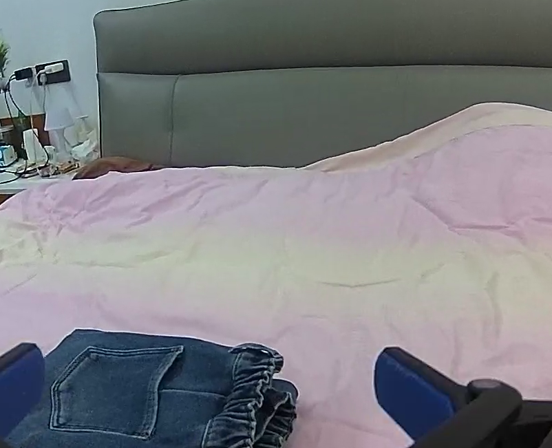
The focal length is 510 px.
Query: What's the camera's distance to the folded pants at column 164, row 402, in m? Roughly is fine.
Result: Somewhere near 0.46 meters.
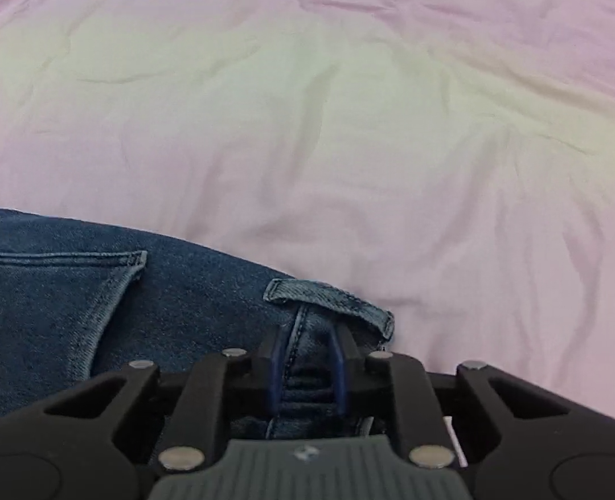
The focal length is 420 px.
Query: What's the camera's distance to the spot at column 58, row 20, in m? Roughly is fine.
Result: Somewhere near 0.46 meters.
